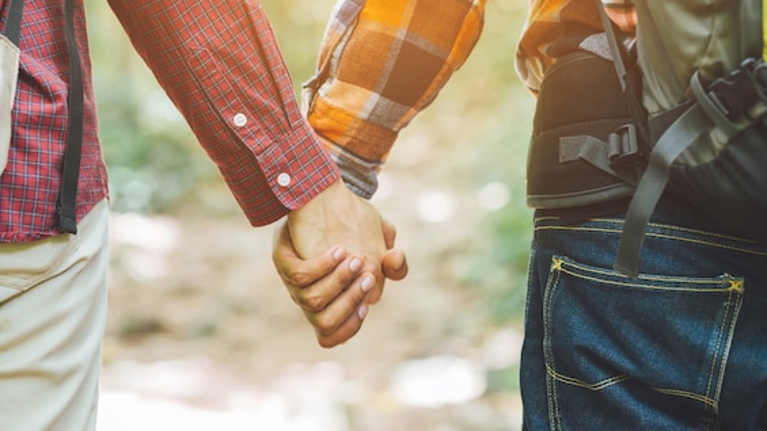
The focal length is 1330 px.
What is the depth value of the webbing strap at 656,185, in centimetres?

About 110 cm

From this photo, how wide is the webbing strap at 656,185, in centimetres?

About 2 cm

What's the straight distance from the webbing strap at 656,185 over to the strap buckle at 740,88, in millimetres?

About 109 mm

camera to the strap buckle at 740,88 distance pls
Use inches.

About 41 in

